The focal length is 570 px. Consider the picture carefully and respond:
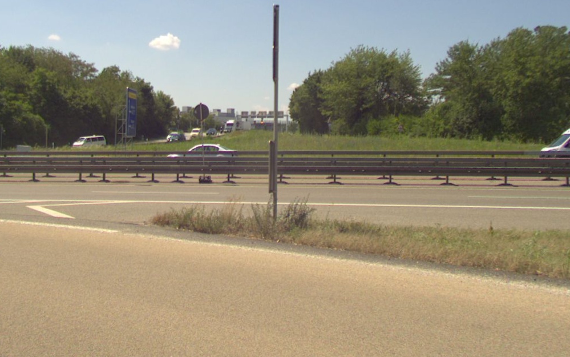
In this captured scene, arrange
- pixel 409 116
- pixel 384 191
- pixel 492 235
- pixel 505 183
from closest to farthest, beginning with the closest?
pixel 492 235, pixel 384 191, pixel 505 183, pixel 409 116

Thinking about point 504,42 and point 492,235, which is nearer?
point 492,235

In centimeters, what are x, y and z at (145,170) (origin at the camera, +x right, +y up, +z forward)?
(-542, 28, 2154)

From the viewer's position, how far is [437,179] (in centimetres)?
2281

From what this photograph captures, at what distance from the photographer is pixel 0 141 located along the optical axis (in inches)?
2875

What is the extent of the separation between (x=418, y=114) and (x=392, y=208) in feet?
239

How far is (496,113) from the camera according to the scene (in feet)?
231

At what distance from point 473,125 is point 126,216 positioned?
220 ft

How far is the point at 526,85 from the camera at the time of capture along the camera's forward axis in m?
65.6

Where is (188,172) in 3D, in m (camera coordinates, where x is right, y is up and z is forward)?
(-3.69, 0.23, 21.47)

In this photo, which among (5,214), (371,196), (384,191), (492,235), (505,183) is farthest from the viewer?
(505,183)

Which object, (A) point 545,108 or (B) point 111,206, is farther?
(A) point 545,108

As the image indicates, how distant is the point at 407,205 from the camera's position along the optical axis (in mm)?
13016

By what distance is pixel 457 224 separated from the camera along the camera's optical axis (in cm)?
943

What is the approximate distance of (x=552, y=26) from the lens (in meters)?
74.3

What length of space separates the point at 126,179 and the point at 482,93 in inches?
2273

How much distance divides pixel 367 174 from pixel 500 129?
175 ft

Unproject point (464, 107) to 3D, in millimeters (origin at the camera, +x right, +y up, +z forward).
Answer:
(20318, 8068, 68813)

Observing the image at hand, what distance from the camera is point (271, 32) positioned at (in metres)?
8.56

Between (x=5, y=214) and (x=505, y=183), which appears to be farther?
(x=505, y=183)

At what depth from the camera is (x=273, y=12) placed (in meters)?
8.15

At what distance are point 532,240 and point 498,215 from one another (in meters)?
3.10

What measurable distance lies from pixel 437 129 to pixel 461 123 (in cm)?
322
